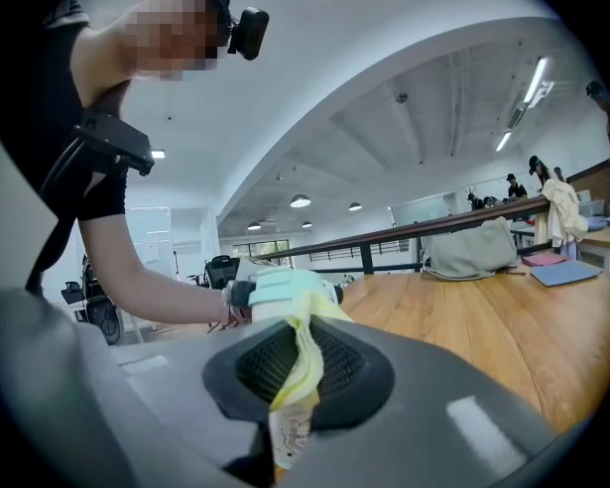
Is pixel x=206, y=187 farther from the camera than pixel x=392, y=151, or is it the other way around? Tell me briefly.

Pixel x=392, y=151, by depth.

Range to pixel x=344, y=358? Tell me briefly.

The depth is 0.07 metres.

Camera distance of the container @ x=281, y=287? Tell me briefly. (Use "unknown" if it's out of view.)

Looks like 0.13 metres.

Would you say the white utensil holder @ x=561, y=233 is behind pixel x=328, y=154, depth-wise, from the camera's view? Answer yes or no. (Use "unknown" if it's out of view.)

unknown

